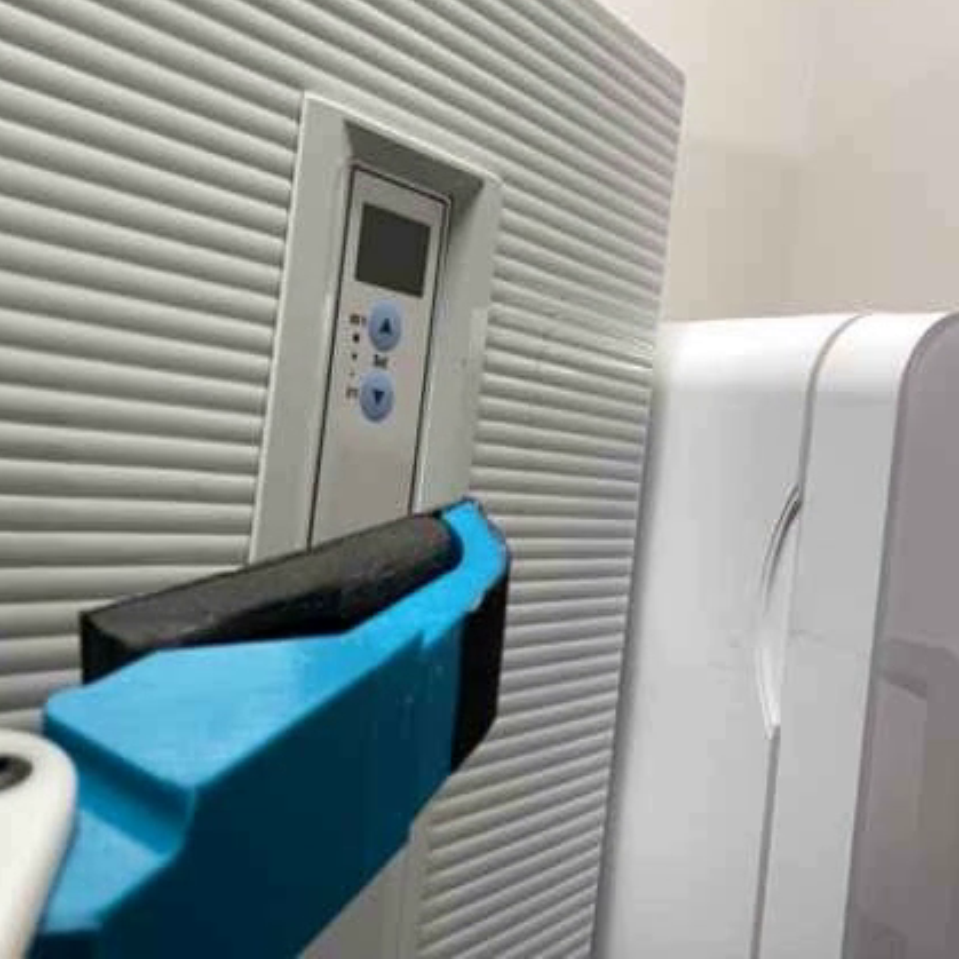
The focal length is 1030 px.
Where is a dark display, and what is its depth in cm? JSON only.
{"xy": [394, 239], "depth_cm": 26.0}
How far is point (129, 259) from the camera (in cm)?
20.7
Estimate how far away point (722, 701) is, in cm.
32.7
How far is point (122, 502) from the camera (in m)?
0.211
